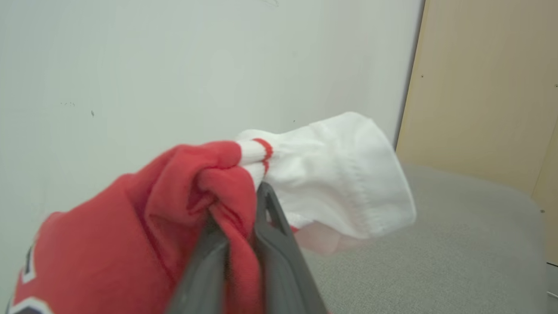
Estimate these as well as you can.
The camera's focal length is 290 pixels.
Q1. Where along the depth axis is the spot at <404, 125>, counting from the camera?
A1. It's roughly 58.0 inches from the lens.

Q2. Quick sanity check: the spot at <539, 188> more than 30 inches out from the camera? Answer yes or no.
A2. Yes.

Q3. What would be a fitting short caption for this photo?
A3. Gripper holding a piece of fabric

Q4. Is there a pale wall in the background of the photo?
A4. Yes, a pale wall fills much of the background.

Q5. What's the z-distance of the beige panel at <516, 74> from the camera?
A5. It's roughly 48.7 inches from the lens.

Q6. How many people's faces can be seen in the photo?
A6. None

